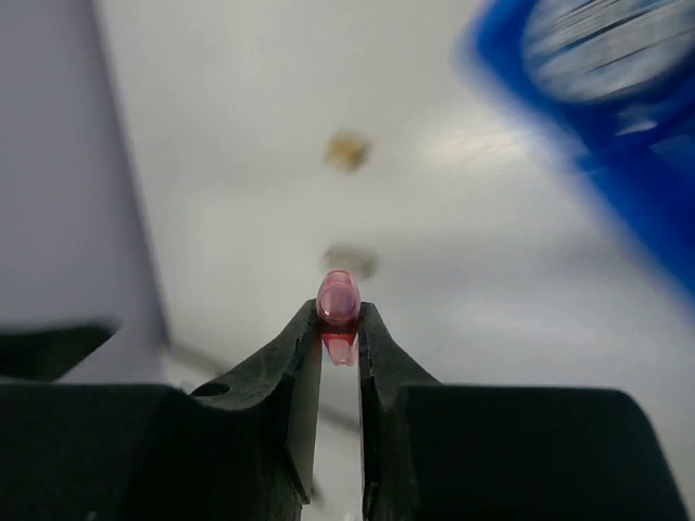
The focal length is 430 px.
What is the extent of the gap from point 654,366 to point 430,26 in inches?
10.89

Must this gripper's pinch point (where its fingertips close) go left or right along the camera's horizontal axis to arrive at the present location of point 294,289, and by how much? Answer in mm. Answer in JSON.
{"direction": "left", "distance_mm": 64}

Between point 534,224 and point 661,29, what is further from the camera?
point 534,224

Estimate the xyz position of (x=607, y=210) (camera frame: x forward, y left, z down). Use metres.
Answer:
(0.234, -0.139, -0.026)

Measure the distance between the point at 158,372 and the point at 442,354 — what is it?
24.28 inches

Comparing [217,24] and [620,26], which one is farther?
[217,24]

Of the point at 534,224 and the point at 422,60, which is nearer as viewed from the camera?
the point at 534,224

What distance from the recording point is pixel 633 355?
27.4 centimetres

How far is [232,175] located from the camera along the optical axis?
50.0 cm

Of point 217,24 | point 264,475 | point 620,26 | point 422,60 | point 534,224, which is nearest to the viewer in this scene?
point 264,475

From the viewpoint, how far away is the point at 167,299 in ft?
2.25

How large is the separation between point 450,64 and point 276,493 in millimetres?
307

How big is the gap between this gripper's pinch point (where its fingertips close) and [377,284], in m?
0.25

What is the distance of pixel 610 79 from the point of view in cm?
18.9

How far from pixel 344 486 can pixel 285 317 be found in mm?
211

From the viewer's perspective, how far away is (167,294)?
0.68m

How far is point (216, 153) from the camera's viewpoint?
51.1 centimetres

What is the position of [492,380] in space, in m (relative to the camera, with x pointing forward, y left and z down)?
(0.344, -0.110, 0.100)

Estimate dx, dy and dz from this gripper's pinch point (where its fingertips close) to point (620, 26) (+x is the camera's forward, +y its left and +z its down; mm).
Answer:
(31, -119, -118)

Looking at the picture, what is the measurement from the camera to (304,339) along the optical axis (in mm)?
106

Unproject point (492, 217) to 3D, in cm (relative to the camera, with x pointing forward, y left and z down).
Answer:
(31.3, -9.9, -2.9)

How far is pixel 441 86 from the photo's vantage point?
31.4cm

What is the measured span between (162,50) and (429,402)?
624 millimetres

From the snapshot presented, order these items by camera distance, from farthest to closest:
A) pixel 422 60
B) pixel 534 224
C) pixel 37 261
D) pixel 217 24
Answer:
pixel 37 261
pixel 217 24
pixel 422 60
pixel 534 224

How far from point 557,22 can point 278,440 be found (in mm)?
215

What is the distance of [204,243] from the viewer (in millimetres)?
575

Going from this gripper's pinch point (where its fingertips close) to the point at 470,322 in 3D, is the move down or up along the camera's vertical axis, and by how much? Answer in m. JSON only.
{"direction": "down", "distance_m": 0.034}
